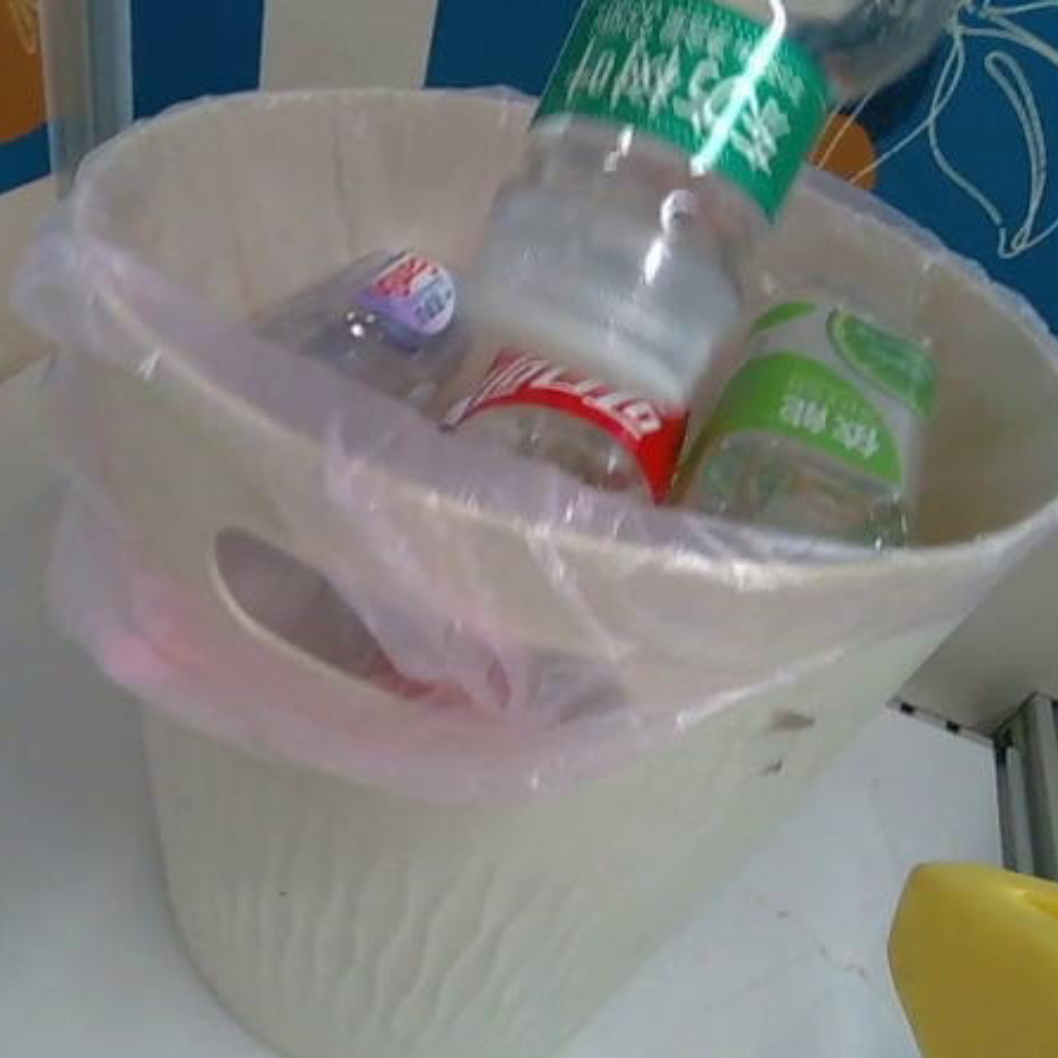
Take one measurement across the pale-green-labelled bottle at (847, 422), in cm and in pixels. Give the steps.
Actual span ≈ 5.4 cm
Edge pixels: (715, 396), (922, 437)
Apparent span = √((922 - 715)² + (437 - 396)²) = 211 px
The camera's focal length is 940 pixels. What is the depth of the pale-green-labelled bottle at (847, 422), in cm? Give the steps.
Depth = focal length × actual span / apparent span = 940 × 5.4 / 211 = 24.1 cm
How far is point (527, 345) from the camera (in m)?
0.241
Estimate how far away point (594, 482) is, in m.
0.229
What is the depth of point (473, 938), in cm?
25.6
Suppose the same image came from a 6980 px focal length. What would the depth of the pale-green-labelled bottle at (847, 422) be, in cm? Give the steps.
Depth = focal length × actual span / apparent span = 6980 × 5.4 / 211 = 178.6 cm
